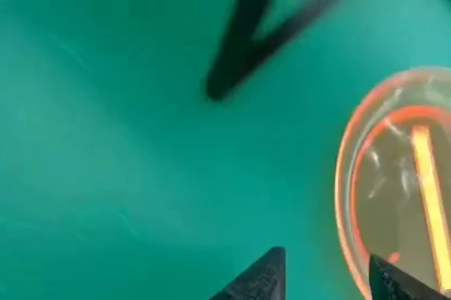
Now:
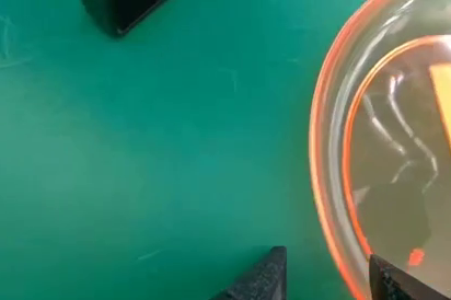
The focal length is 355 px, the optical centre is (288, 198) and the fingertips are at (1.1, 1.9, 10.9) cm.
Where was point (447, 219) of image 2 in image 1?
[412, 230]
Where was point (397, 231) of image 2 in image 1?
[381, 238]
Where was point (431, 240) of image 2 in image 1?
[402, 246]
